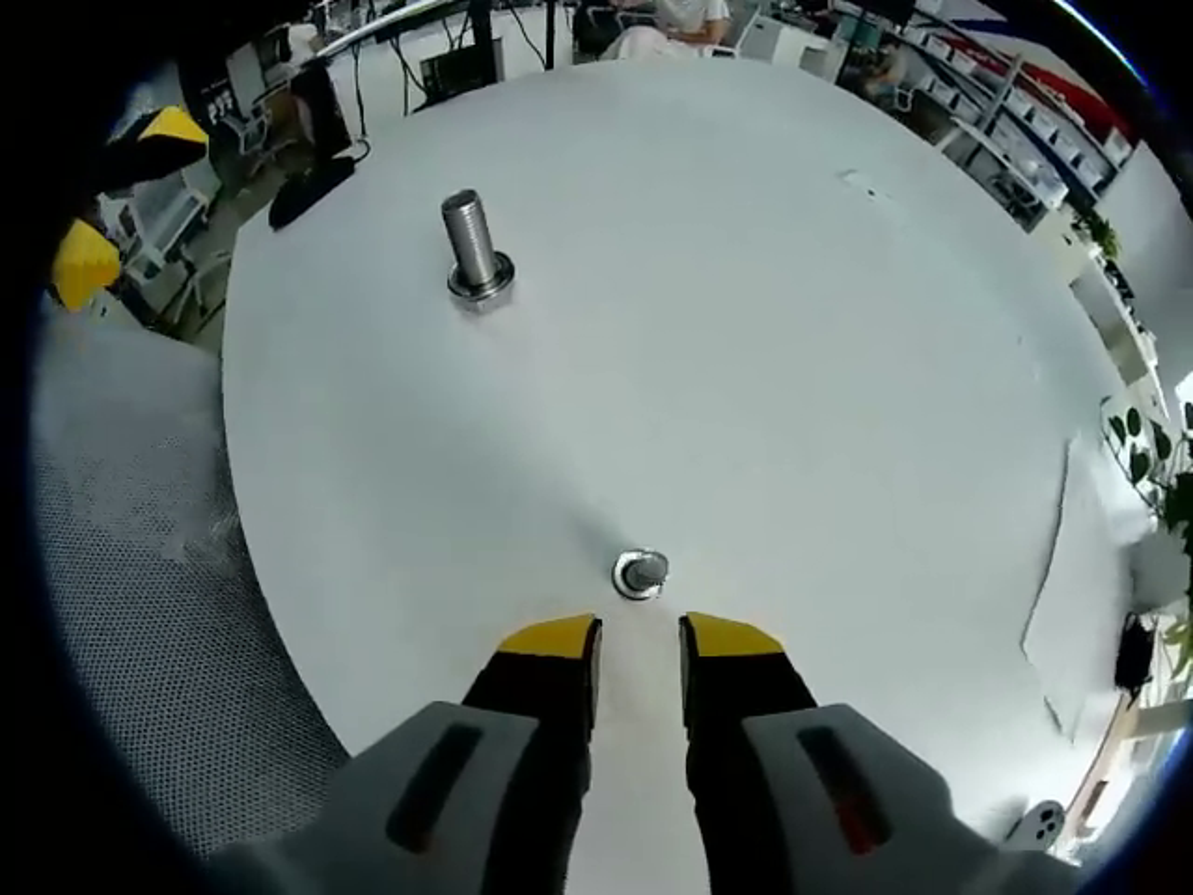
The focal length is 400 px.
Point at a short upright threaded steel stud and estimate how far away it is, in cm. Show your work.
Pixel: (642, 573)
Edges: (612, 576), (668, 576)
Size in pixels = 668 - 612 = 56 px
Physical size ≈ 2.3 cm
Depth = focal length × physical size / size in pixels = 400 × 2.3 / 56 = 16.4 cm
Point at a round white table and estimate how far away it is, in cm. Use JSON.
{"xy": [783, 336], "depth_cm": 20.6}
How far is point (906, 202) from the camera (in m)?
0.308
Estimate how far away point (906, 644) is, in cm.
14.5
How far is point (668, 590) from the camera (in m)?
0.154
